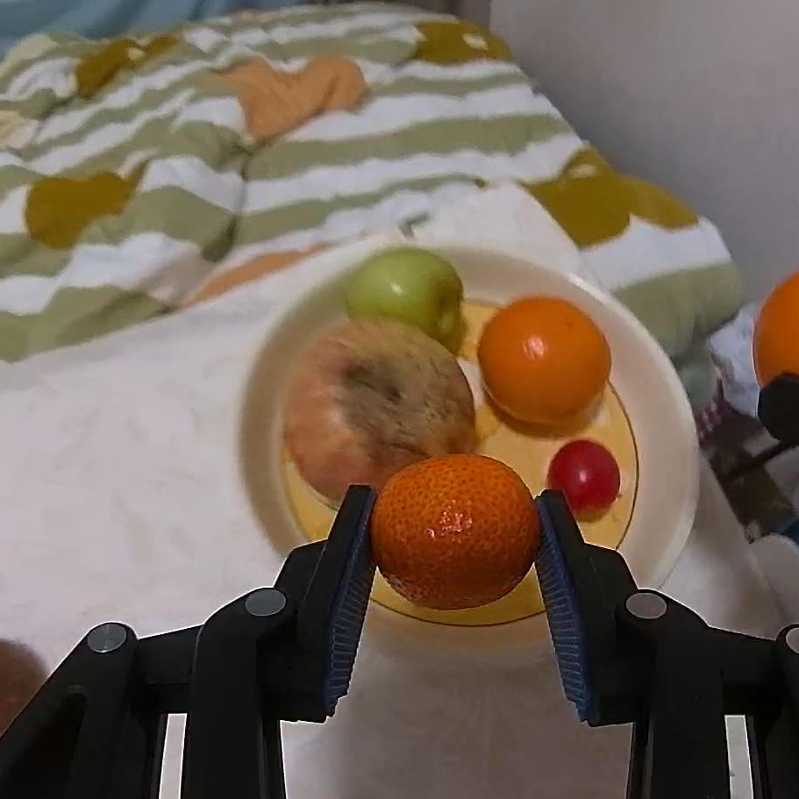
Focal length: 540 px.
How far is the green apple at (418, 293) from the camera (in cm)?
23.7
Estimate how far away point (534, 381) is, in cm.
21.9
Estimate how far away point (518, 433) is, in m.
0.245
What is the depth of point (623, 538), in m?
0.220
